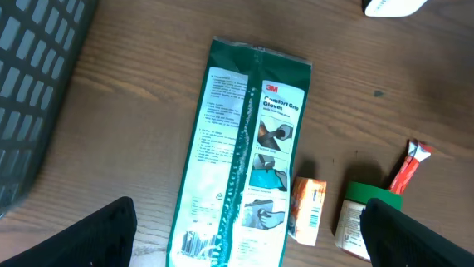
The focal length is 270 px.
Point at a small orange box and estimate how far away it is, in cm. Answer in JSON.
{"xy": [309, 210], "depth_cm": 31.8}
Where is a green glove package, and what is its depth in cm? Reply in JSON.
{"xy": [245, 155], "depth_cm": 32.1}
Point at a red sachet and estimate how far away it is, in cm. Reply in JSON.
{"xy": [410, 167], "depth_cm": 37.9}
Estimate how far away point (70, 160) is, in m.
0.34
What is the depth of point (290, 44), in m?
0.40
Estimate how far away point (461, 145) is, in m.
0.42
